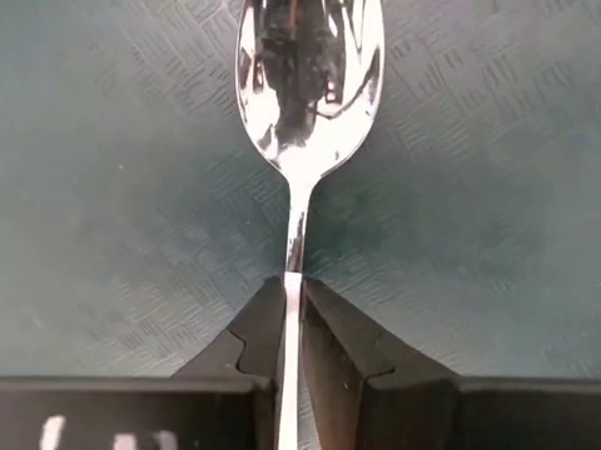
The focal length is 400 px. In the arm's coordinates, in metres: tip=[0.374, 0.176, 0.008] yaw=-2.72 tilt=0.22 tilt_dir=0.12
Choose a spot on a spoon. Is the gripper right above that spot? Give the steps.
Spoon: at (308, 75)
Where the gripper would land: (297, 273)
Error right in the image ≈ 0.003 m
Error up in the image ≈ 0.056 m
Image right, in the arm's axes = (cos(yaw), sin(yaw)) = (cos(-2.72), sin(-2.72)) = (-0.912, -0.409)
Image up, in the arm's axes = (-sin(yaw), cos(yaw)) = (0.409, -0.912)
Move = error right · image right + error up · image up = 0.003 · (-0.912, -0.409) + 0.056 · (0.409, -0.912) = (0.020, -0.052) m
New position = tip + move = (0.374, 0.176) + (0.020, -0.052) = (0.394, 0.124) m
Distance to move = √(0.020² + (-0.052)²) = 0.056 m
Lined up (within 0.02 m)? 0.056 ≥ 0.02, so no
